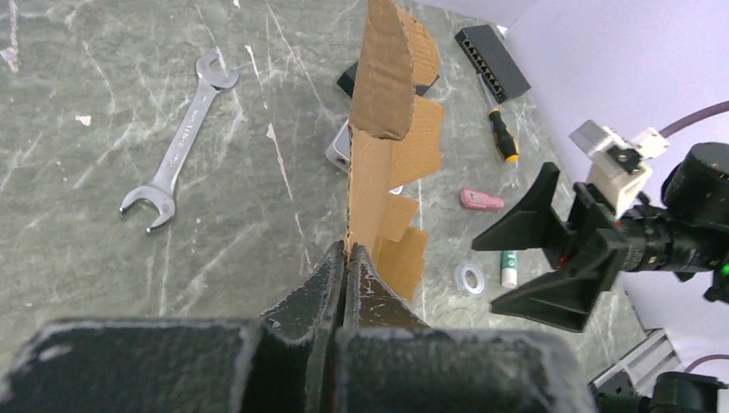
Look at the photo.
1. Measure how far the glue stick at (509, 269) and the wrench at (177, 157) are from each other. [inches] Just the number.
17.4
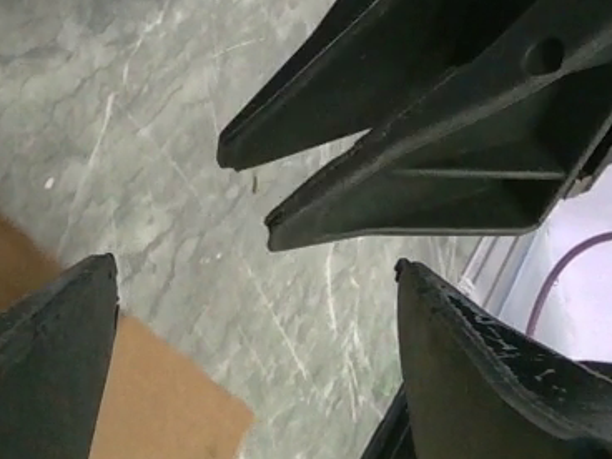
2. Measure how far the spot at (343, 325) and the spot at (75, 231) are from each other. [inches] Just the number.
7.7
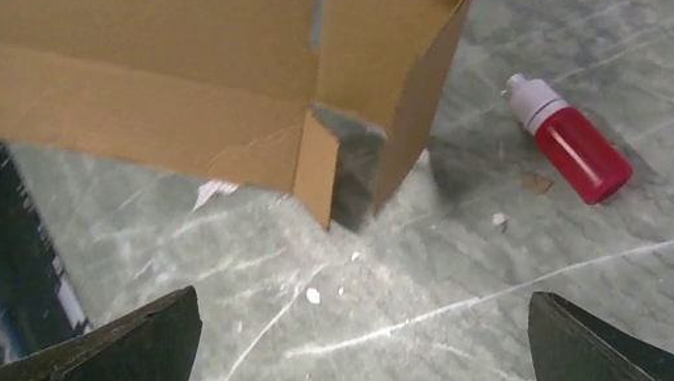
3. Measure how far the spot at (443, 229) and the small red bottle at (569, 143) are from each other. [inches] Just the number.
2.5
